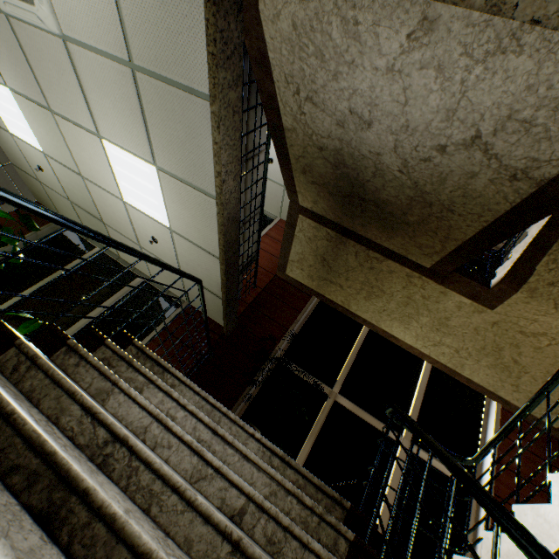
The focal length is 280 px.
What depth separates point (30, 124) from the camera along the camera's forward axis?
4484mm

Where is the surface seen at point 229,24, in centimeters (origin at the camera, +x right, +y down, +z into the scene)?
(-35, -178, 195)

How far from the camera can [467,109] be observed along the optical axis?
1.77m

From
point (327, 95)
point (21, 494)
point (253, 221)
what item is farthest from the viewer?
point (253, 221)

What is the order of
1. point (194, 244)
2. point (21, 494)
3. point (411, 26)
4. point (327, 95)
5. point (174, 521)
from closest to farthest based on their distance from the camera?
point (21, 494) < point (174, 521) < point (411, 26) < point (327, 95) < point (194, 244)

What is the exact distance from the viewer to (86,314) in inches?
216

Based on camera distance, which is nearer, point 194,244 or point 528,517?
point 528,517

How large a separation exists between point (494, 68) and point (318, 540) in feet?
9.54

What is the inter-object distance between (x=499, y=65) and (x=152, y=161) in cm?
327

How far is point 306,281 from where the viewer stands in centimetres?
604

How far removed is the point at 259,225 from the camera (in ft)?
15.6

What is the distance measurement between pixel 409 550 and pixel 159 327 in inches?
192

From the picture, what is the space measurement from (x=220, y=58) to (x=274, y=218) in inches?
224

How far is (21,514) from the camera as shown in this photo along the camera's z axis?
3.19ft

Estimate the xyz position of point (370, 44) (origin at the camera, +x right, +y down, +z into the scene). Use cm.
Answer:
(57, -146, 174)

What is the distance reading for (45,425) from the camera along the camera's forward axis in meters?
1.29

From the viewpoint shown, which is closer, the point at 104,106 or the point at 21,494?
the point at 21,494

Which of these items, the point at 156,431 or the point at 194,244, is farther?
the point at 194,244

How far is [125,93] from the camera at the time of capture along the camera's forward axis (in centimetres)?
286

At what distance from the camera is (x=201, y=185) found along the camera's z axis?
123 inches

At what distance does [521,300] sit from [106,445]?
481 centimetres

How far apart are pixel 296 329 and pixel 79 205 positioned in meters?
5.00

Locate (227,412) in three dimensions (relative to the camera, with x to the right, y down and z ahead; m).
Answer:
(-0.43, 1.11, 2.33)
